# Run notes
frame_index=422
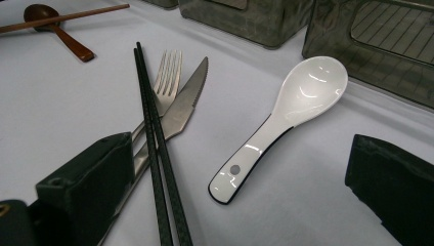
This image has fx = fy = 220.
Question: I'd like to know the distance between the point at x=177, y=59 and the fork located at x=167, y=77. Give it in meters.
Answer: 0.018 m

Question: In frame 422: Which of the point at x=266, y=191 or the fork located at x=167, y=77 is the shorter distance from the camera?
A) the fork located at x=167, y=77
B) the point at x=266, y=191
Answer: B)

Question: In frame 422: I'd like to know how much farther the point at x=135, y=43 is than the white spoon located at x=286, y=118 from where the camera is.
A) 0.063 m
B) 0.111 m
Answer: B)

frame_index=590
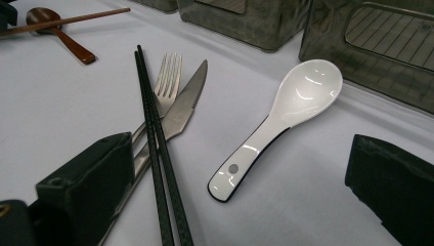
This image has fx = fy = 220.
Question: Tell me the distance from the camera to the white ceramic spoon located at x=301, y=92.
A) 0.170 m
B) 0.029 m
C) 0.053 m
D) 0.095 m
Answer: A)

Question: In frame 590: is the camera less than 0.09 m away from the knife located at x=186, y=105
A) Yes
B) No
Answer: B)

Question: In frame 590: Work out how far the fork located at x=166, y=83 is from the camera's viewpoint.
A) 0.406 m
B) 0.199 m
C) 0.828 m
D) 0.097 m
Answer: B)

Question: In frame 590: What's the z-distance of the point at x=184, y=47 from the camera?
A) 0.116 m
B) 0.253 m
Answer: B)

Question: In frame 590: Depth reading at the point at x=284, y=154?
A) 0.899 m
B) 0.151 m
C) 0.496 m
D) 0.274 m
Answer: B)

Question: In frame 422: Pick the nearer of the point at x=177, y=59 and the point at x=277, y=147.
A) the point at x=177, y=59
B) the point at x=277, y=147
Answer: B)

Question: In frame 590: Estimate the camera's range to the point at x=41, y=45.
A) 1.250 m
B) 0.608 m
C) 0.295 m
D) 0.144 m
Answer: C)

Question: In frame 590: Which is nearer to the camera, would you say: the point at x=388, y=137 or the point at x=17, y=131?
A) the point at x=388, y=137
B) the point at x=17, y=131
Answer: A)

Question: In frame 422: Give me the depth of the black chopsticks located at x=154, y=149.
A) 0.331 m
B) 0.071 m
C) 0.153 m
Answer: C)

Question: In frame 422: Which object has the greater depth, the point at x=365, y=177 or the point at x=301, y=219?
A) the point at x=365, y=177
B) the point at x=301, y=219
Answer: B)

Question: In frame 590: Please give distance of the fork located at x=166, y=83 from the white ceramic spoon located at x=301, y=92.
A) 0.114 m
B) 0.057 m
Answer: A)

